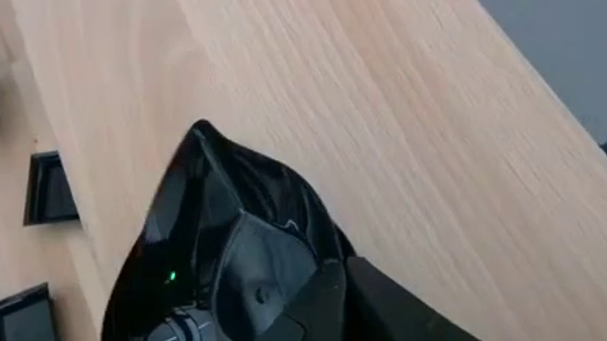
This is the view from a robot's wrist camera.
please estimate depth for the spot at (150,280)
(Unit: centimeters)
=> 14.6
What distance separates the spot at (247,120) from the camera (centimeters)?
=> 20.2
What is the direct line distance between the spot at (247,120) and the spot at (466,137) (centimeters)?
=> 9.3
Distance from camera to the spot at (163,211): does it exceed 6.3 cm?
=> Yes.
